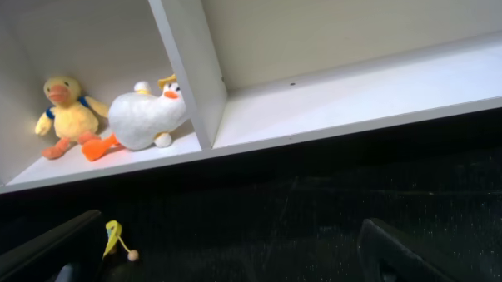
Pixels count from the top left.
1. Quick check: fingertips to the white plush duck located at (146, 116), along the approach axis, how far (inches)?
9.3 in.
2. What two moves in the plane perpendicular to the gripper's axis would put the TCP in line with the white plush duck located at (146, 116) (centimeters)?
In the gripper frame, pointing the fingers straight at the white plush duck located at (146, 116) calls for a shift of 11.7 cm left and 6.7 cm down.
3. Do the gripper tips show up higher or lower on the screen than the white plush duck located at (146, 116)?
In the camera image, the gripper tips appear lower than the white plush duck located at (146, 116).
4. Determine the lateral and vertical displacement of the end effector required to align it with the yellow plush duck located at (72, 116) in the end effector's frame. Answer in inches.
In the gripper's own frame, pointing the fingers straight at the yellow plush duck located at (72, 116) calls for a shift of 10.5 in left and 4.1 in down.
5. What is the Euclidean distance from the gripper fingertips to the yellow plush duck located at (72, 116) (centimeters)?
That's about 42.6 cm.
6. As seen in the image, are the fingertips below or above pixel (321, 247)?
The fingertips appear above pixel (321, 247) in the image.
